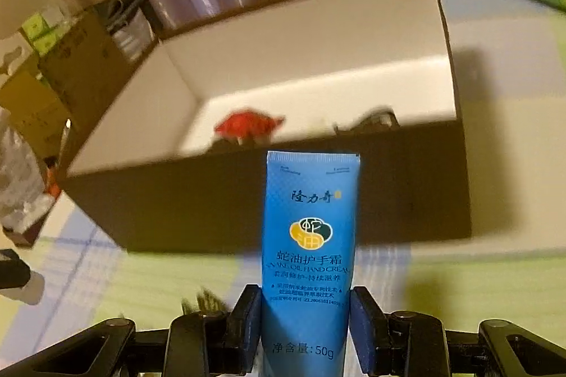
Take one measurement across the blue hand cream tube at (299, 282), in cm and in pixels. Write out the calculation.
Actual span ≈ 2.8 cm
Opposite edges: (262, 280), (350, 285)
Apparent span = √((350 − 262)² + (285 − 280)²) = 88 px
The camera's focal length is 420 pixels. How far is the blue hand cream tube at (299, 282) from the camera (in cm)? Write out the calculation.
Depth = focal length × actual span ÷ apparent span = 420 × 2.8 ÷ 88 = 13.4 cm
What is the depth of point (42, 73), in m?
1.003
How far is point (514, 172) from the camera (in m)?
0.313
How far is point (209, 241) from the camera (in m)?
0.356
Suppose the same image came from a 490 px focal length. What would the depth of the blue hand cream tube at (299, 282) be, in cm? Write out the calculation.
Depth = focal length × actual span ÷ apparent span = 490 × 2.8 ÷ 88 = 15.6 cm
